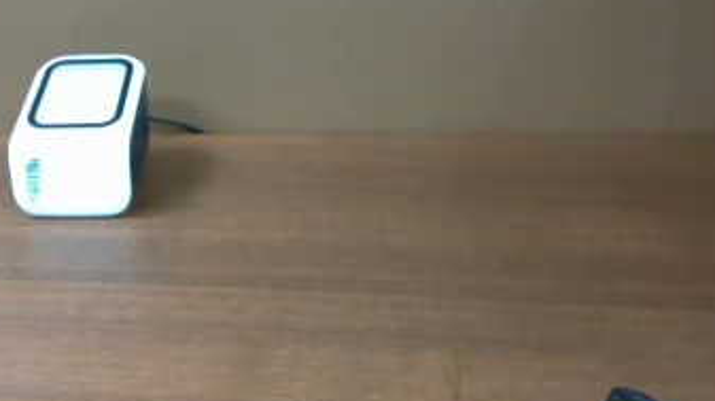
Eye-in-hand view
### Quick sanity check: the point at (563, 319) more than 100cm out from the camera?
No

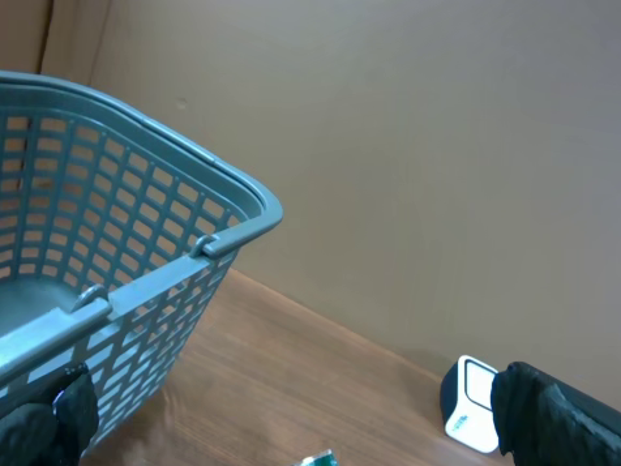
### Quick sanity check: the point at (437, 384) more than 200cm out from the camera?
No

